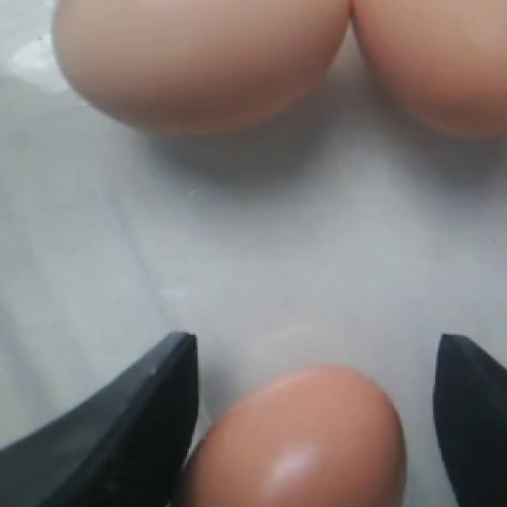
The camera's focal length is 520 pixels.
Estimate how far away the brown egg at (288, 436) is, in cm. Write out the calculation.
True span ~ 3.7 cm
Edge pixels: (207, 436), (402, 436)
Span in pixels = 402 - 207 = 195 px
Distance from the camera = focal length * true span / span in pixels = 520 * 3.7 / 195 = 9.9 cm
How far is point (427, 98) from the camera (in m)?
0.103
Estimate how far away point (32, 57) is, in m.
0.130
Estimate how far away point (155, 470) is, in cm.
9.3
